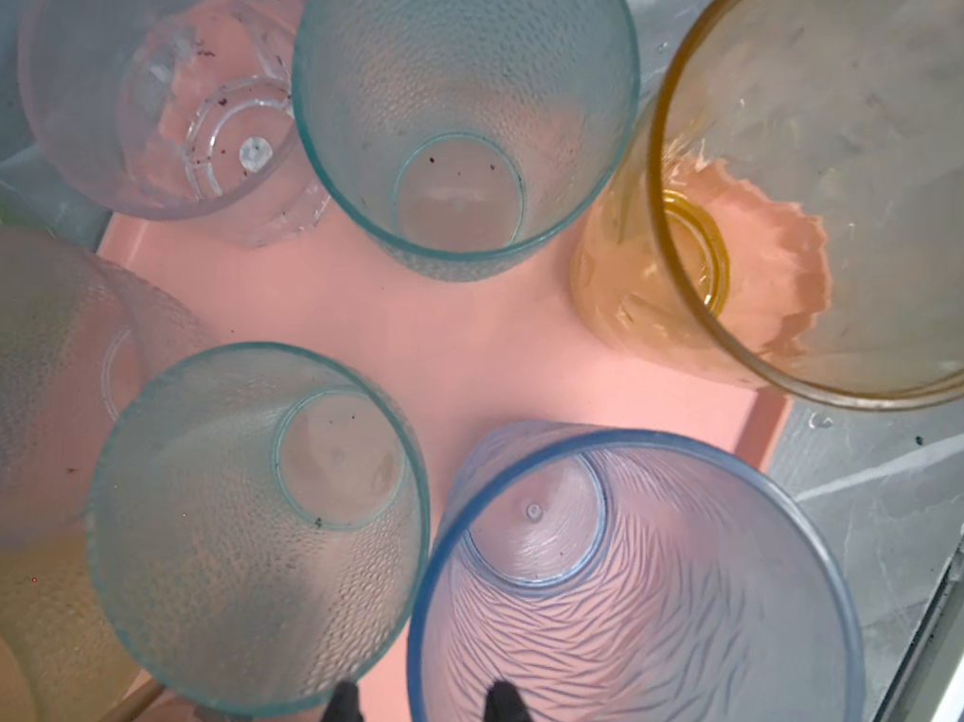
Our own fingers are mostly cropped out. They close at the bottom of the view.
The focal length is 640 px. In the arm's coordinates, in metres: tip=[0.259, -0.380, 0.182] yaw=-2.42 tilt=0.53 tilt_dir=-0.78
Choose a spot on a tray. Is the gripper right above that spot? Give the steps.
Tray: at (482, 355)
Going straight down, the gripper lands at: (434, 656)
Offset right in the picture ≈ 0.015 m
Offset up in the picture ≈ 0.061 m
Picture right, in the arm's axes = (cos(yaw), sin(yaw)) = (cos(-2.42), sin(-2.42)) = (-0.751, -0.661)
Picture up, in the arm's axes = (-sin(yaw), cos(yaw)) = (0.661, -0.751)
Move = offset right × picture right + offset up × picture up = 0.015 × (-0.751, -0.661) + 0.061 × (0.661, -0.751) = (0.029, -0.056) m
Goal = tip + move = (0.259, -0.380) + (0.029, -0.056) = (0.288, -0.436) m
Length of the move = √(0.029² + (-0.056)²) = 0.063 m
Lined up (within 0.02 m)? 0.063 ≥ 0.02, so no
